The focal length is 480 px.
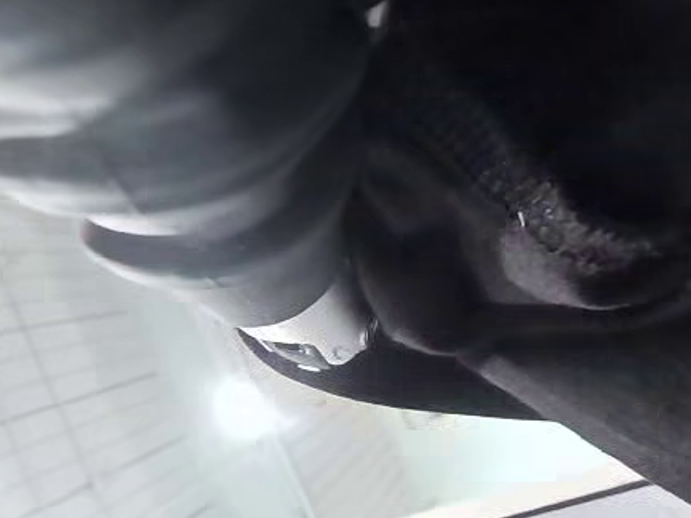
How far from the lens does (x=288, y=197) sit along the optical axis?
67 millimetres

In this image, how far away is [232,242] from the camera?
7.0cm

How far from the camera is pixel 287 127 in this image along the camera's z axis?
0.057m

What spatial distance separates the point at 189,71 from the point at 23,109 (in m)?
0.017

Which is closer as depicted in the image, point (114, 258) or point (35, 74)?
point (35, 74)

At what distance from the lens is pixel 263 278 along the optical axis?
0.246 ft

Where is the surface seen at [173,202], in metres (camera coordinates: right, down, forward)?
(-0.020, -0.007, 0.061)

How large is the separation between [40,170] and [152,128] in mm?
14

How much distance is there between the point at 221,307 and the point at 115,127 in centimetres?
3.5

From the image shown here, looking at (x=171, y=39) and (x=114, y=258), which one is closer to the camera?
(x=171, y=39)

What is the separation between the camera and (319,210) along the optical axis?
0.232ft

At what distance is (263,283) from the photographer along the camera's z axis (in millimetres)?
76

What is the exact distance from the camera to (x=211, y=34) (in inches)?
1.82

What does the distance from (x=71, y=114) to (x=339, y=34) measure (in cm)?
2.9

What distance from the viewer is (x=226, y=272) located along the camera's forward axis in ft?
0.235

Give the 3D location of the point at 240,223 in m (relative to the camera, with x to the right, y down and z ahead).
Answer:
(-0.014, -0.005, 0.067)

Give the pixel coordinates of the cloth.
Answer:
[659,245]
